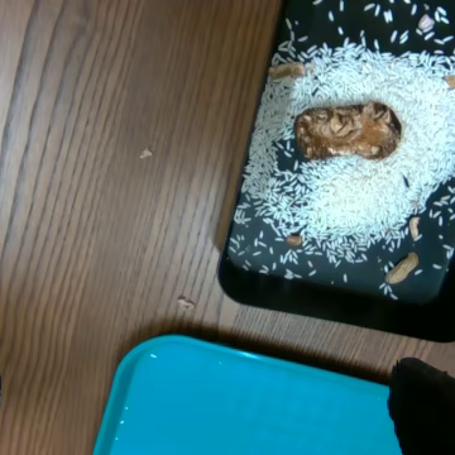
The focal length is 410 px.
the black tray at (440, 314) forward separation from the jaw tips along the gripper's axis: 7.0 in
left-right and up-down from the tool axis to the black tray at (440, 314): 7.2 in right, then 4.7 in down
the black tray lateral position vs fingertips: 7.2 in right
